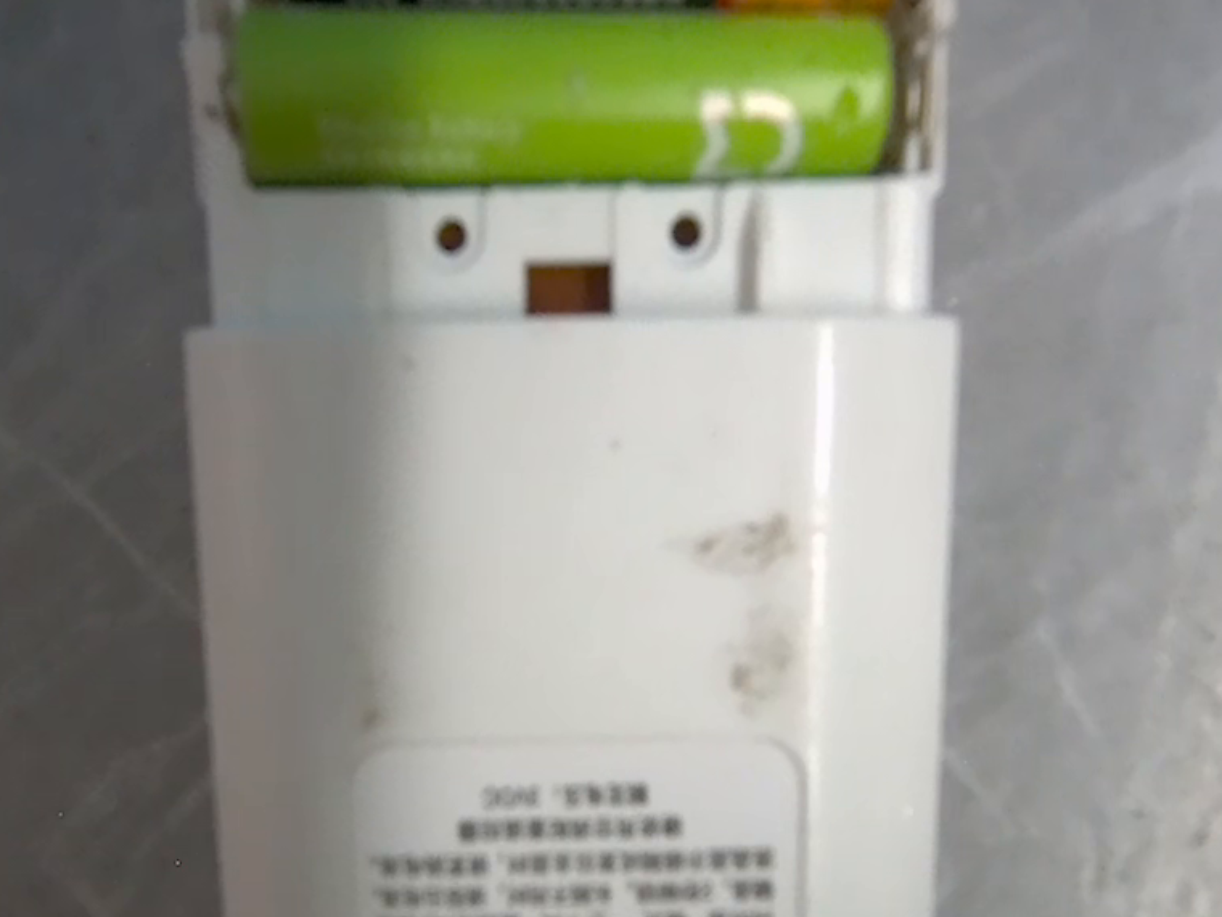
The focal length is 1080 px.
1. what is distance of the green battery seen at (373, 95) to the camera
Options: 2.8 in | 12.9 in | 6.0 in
2.8 in
